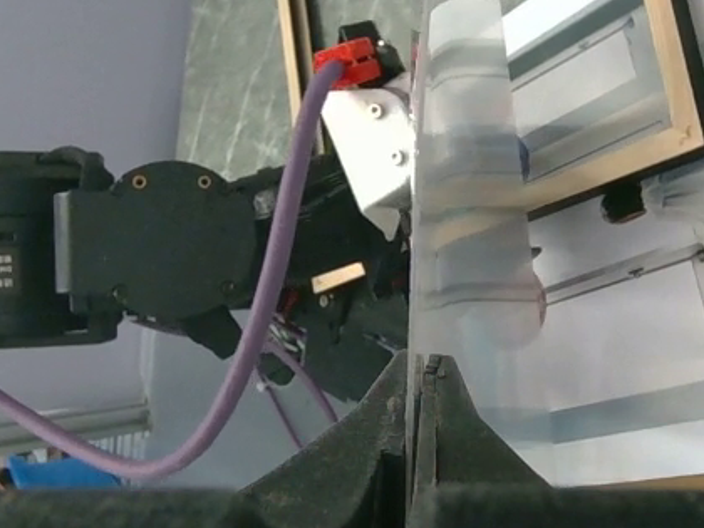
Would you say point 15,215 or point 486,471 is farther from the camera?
point 15,215
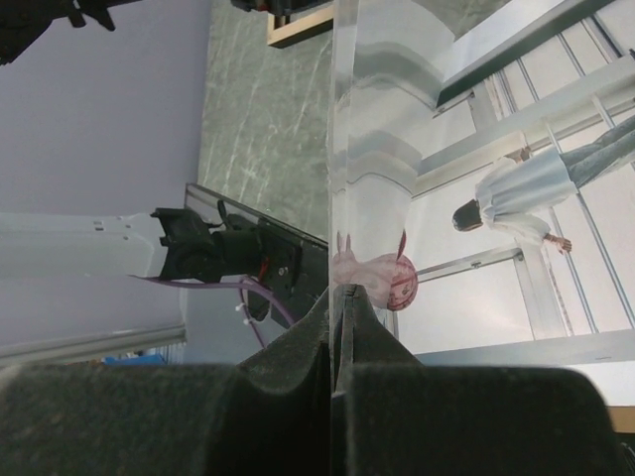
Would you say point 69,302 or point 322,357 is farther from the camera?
point 69,302
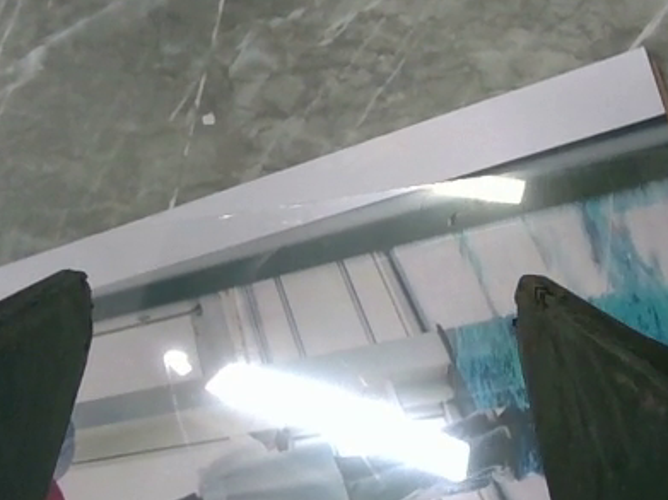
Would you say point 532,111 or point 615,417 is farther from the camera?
point 532,111
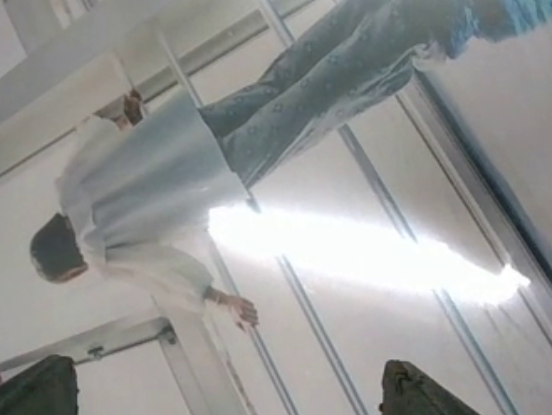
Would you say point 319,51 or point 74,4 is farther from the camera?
point 74,4
